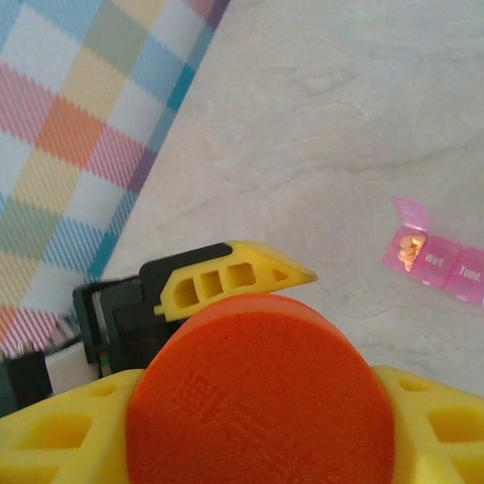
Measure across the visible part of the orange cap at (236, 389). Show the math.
Physical span ≈ 4.5 cm
Edges: (135, 389), (383, 389)
Apparent span = 383 − 135 = 248 px
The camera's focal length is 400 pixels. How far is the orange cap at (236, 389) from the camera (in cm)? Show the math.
Depth = focal length × physical span / apparent span = 400 × 4.5 / 248 = 7.3 cm
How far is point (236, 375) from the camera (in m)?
0.068
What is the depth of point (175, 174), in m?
0.629
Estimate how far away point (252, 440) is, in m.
0.067
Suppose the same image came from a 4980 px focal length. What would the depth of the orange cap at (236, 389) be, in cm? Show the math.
Depth = focal length × physical span / apparent span = 4980 × 4.5 / 248 = 90.4 cm
